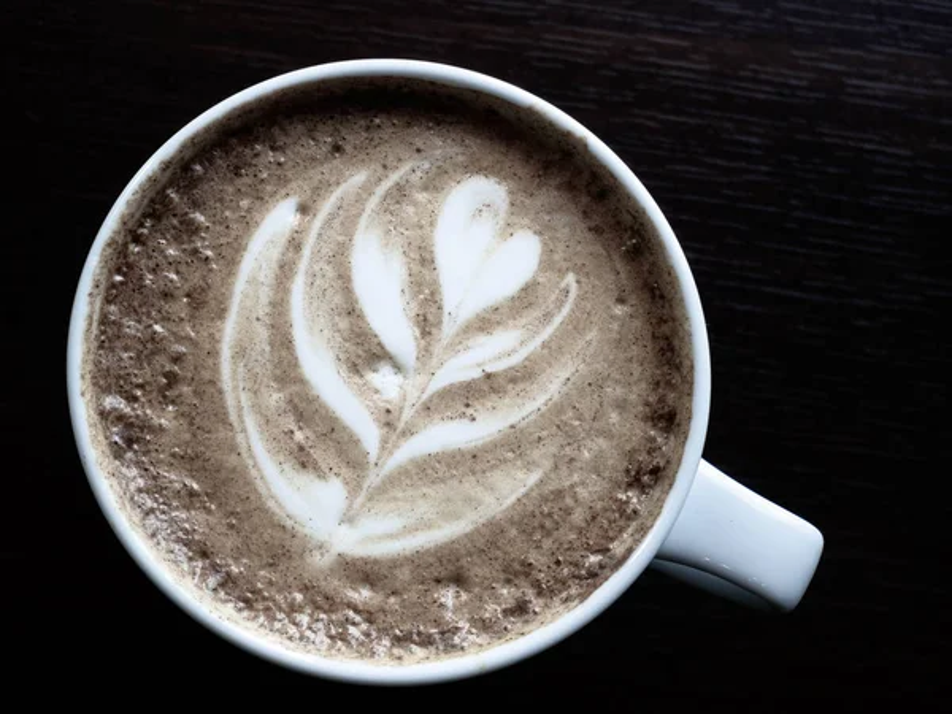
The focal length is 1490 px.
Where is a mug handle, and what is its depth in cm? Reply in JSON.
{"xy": [740, 545], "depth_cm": 23.1}
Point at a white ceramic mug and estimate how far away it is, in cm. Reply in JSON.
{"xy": [683, 530], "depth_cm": 22.9}
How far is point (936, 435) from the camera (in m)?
0.272
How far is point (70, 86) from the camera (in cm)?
26.6
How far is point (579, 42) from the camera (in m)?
0.269
